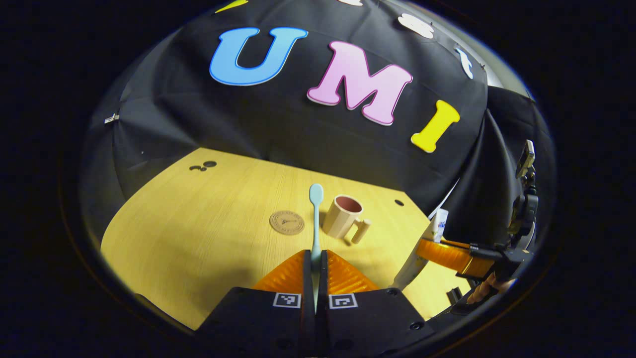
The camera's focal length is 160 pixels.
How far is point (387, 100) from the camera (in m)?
0.495
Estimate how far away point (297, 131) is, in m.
0.576
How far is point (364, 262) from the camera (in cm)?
32.8
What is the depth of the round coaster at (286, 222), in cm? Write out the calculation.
Physical size ≈ 9.1 cm
Opposite edges: (269, 223), (304, 223)
Size in the image = 304 − 269 = 35 px
Distance = focal length × physical size ÷ size in the image = 160 × 9.1 ÷ 35 = 41.6 cm
